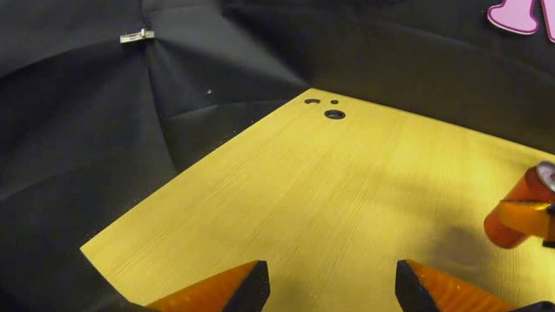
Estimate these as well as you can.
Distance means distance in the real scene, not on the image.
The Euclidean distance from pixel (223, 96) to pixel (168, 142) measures 23.5 cm.
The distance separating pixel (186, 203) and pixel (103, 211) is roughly 46.3 cm.
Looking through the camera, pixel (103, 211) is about 67.8 cm away.
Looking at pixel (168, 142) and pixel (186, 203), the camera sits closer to pixel (186, 203).
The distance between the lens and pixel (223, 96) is 82.6 cm.
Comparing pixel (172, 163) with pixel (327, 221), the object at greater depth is pixel (172, 163).
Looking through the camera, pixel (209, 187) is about 46.3 cm away.
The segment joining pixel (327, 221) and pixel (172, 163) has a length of 61.2 cm.
